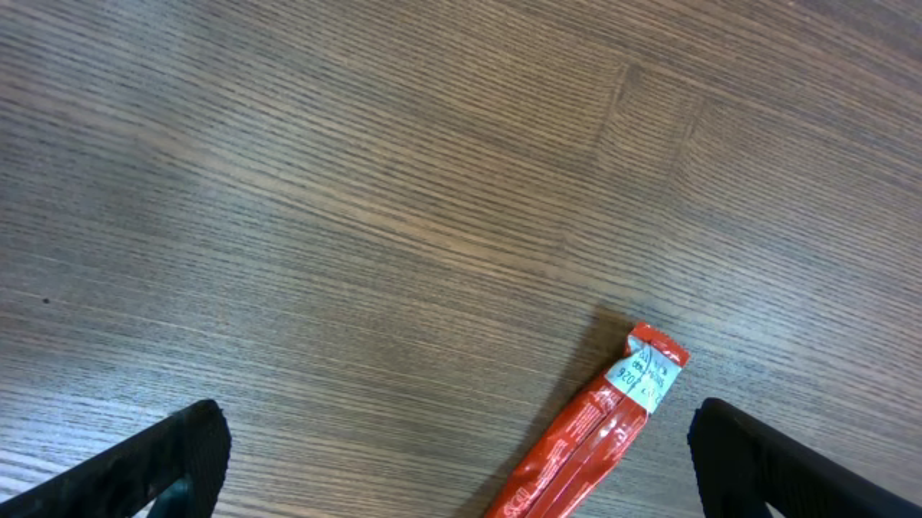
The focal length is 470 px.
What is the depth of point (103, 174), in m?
0.17
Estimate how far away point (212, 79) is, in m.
0.17
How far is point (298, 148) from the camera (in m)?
0.18
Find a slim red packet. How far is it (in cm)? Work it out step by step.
Pixel: (578, 452)
Endpoints: (561, 414), (618, 459)
Apparent size = √((618 - 561)² + (459 - 414)²) = 73 px
Real size ≈ 3.0 cm
Depth = focal length · real size / apparent size = 470 · 3.0 / 73 = 19.3 cm
